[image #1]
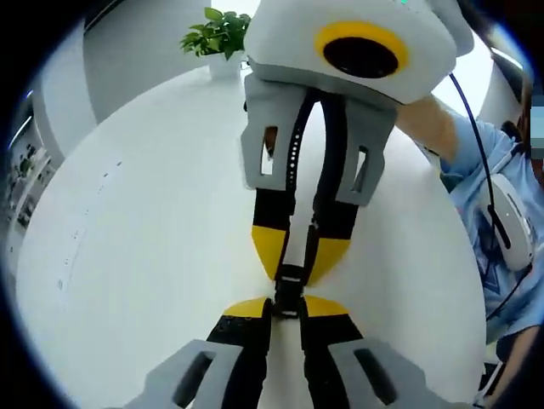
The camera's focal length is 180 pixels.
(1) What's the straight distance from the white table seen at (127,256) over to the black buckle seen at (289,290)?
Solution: About 16.4 centimeters.
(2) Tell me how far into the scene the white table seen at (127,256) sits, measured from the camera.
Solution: Depth: 13.2 centimeters.
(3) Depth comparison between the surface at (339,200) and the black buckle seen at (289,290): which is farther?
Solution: The farther one is the black buckle seen at (289,290).
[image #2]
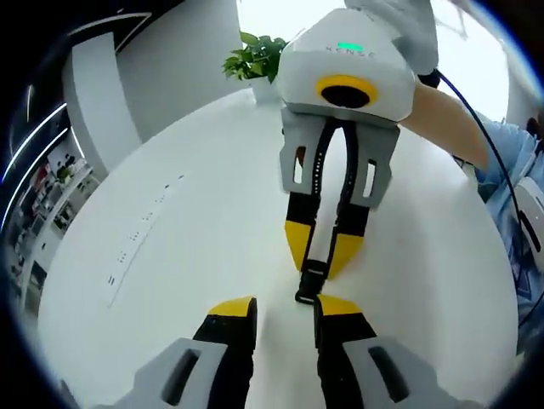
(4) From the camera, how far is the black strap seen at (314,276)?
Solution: I'd say 15.4 centimeters.
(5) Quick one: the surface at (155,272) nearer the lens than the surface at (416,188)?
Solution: yes
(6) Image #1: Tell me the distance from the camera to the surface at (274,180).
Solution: 10.0 centimeters, roughly.
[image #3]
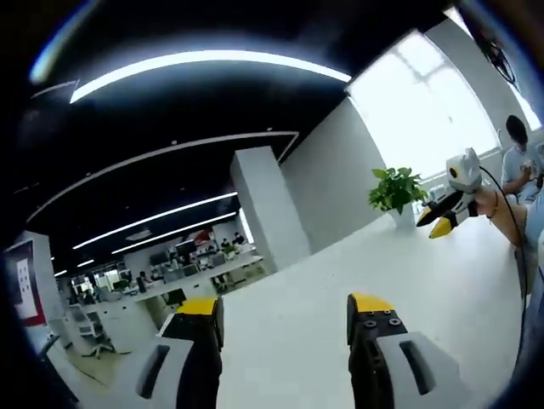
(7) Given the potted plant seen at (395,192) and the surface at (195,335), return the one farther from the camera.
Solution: Looks like the potted plant seen at (395,192).
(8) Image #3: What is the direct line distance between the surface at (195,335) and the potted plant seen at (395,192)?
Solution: Straight line: 100.6 centimeters.
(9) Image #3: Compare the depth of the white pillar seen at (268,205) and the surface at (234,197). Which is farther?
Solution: The surface at (234,197) is the more distant one.
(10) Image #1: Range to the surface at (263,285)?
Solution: I'd say 13.4 centimeters.
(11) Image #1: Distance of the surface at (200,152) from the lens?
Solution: The depth is 23.2 centimeters.
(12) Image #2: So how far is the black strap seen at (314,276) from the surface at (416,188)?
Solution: I get 21.2 centimeters.
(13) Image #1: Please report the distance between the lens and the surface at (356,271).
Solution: About 14.4 centimeters from the camera.
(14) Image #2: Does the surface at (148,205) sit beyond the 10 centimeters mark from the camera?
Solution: yes
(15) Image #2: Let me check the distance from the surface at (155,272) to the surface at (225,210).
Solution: About 12.5 centimeters apart.
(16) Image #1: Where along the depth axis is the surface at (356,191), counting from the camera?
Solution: Approximately 10.1 centimeters.
